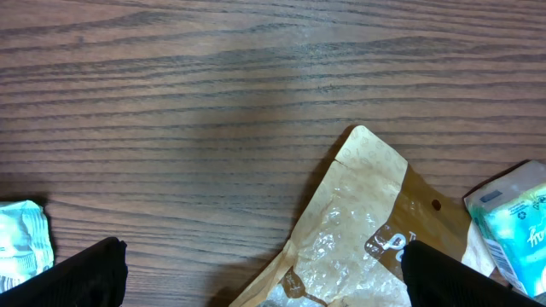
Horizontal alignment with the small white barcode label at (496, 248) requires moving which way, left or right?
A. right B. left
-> A
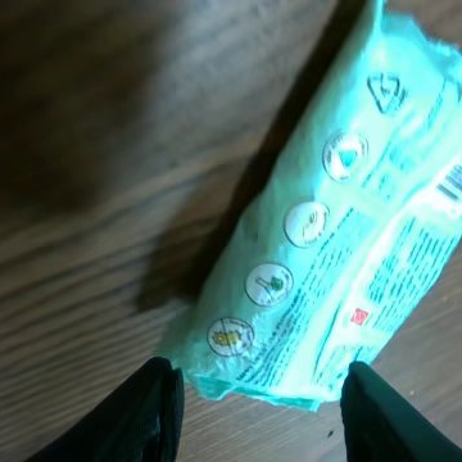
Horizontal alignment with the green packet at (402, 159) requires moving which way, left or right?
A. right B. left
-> A
